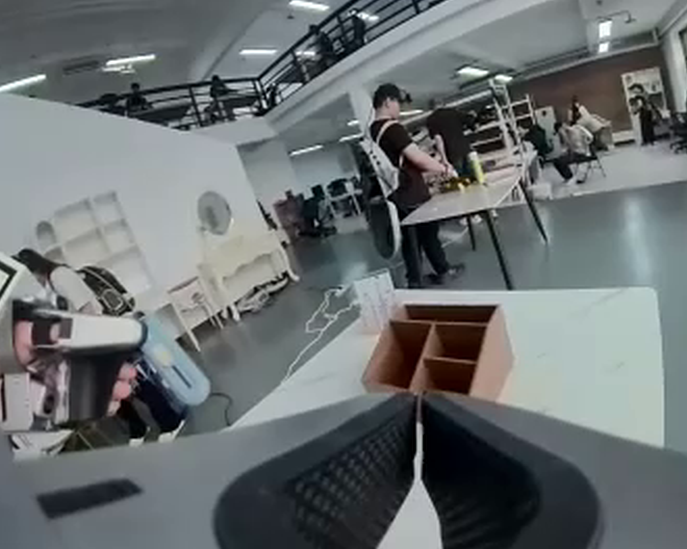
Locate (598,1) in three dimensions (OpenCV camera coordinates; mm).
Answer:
(3155, -3677, 2354)

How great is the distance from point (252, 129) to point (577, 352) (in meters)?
6.42

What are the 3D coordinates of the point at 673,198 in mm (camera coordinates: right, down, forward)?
(3191, -705, 1961)

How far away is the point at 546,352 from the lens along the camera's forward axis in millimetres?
447

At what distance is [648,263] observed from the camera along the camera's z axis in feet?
4.89

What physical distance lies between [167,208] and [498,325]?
159.95 inches

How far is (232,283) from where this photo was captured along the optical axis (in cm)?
410.6

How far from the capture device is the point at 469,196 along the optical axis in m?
1.84

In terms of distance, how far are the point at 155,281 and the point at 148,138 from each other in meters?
1.67

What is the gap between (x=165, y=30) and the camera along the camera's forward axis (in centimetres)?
514.2

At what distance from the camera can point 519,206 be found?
12.162 feet

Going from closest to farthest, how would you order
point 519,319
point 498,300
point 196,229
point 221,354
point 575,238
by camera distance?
point 519,319
point 498,300
point 575,238
point 221,354
point 196,229

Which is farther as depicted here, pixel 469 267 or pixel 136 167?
pixel 136 167

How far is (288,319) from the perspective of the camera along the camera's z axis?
3217 millimetres

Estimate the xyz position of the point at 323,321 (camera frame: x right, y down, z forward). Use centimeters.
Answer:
(-17.9, 41.1, 282.9)

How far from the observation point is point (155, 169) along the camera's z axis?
139.10 inches

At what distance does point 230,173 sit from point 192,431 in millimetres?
3315

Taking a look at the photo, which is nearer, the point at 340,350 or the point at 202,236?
the point at 340,350

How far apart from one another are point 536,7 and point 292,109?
4188 mm

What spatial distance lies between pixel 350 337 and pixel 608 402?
1.902ft

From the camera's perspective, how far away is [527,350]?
47.6cm

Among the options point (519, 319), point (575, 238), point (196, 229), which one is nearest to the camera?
point (519, 319)

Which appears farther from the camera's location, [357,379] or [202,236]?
[202,236]
